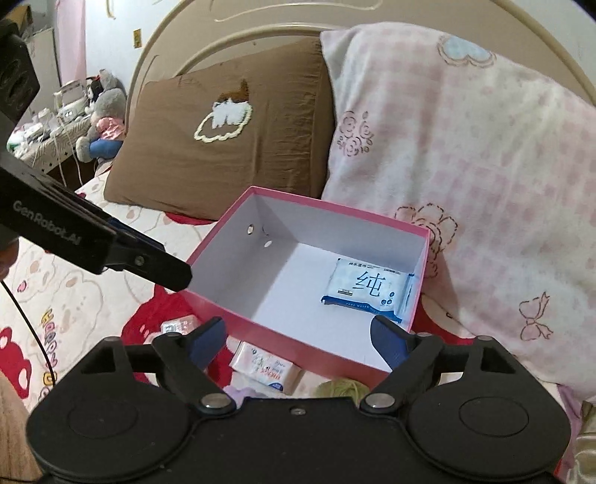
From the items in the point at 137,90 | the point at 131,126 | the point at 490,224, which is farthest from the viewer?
the point at 137,90

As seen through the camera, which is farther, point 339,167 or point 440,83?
point 339,167

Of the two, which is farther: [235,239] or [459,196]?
[235,239]

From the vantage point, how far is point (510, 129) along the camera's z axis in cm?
22.6

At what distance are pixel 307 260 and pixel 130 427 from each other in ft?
1.367

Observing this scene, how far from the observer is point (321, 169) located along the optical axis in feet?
1.486

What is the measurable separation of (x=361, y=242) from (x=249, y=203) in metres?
0.185

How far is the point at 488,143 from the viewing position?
252mm

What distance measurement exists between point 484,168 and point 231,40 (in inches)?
21.57

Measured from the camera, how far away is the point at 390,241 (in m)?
0.380

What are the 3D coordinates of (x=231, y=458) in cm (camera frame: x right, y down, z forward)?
(-1.2, 3.7, 4.0)

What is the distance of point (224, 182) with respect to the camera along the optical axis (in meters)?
0.476

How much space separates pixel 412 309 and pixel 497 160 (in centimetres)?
20.8

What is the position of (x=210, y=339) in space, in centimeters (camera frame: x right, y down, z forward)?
(-3.6, 3.5, 11.0)

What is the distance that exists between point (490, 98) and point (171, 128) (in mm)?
597

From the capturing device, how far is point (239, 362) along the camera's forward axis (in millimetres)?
343

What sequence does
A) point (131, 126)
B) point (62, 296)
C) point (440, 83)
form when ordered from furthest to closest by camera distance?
1. point (131, 126)
2. point (62, 296)
3. point (440, 83)

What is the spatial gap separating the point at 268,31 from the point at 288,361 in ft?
1.873

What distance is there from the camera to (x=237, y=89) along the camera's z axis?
43.0cm

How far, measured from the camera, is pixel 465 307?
0.343 m

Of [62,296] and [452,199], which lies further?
[62,296]

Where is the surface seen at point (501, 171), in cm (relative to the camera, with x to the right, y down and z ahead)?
(24.4, -10.3, 25.5)

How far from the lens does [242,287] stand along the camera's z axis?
434mm
